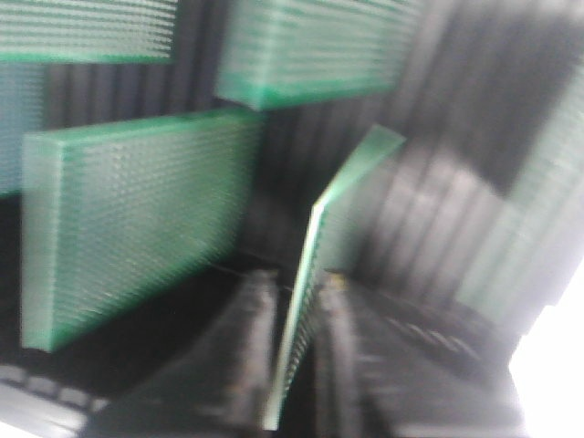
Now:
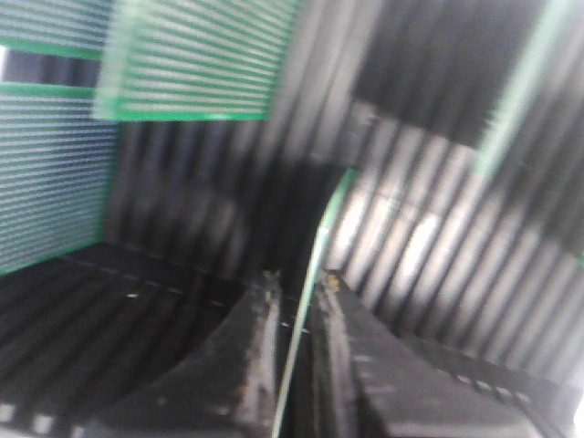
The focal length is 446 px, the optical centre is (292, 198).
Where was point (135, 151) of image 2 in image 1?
[56, 97]
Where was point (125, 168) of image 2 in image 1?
[49, 113]
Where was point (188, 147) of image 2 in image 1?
[102, 90]
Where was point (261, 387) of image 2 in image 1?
on the gripper
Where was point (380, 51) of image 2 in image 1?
out of view
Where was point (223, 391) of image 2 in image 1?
on the gripper
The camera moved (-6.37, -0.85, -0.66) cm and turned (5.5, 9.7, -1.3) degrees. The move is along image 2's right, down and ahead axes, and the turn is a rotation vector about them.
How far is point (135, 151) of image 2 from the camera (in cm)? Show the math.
In image 1: (56, 97)
Lens distortion: small
Without the rotation = (56, 97) rotated by (-5.5, -9.7, 1.3) degrees = (-43, 126)
Parallax in x = -43 - 135 = -178 px
Pixels from centre = -43 - 292 = -335 px
Depth = (focal length · move right - pixels from centre · move ahead) / parallax = (446 · (-6.37) - (-335) · (-0.66)) / (-178) = (-2841.02 - 221.1) / (-178) = -3062.12 / (-178) = 17.2 cm
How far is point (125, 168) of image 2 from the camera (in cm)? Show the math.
In image 1: (49, 113)
Lens distortion: small
Without the rotation = (49, 113) rotated by (-5.5, -9.7, 1.3) degrees = (-53, 143)
Parallax in x = -53 - 125 = -178 px
Pixels from centre = -53 - 292 = -345 px
Depth = (focal length · move right - pixels from centre · move ahead) / parallax = (446 · (-6.37) - (-345) · (-0.66)) / (-178) = (-2841.02 - 227.7) / (-178) = -3068.72 / (-178) = 17.2 cm
